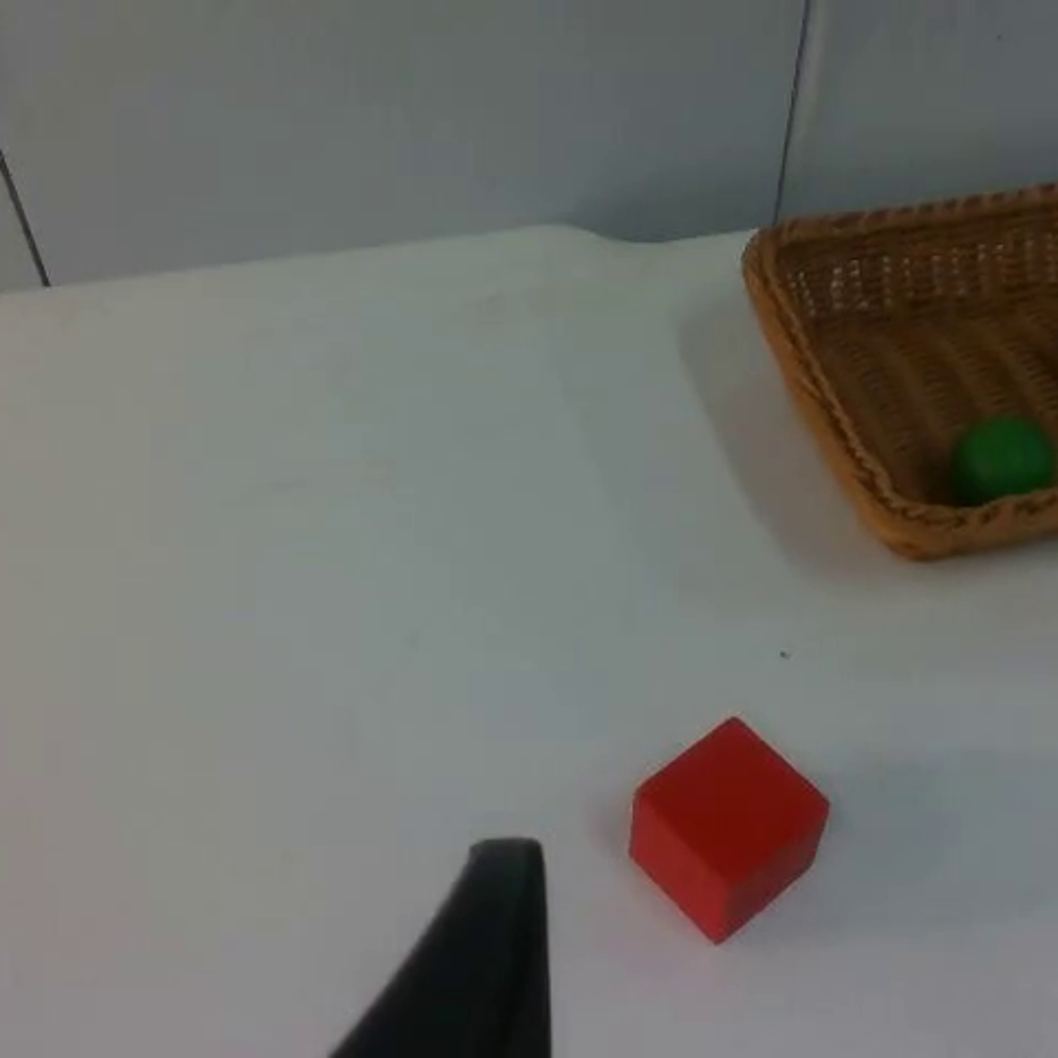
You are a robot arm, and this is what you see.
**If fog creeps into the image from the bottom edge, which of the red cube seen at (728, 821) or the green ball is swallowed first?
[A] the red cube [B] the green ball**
A

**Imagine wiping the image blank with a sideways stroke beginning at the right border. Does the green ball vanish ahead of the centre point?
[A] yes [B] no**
A

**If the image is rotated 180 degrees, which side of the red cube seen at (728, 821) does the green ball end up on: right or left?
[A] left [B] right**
A

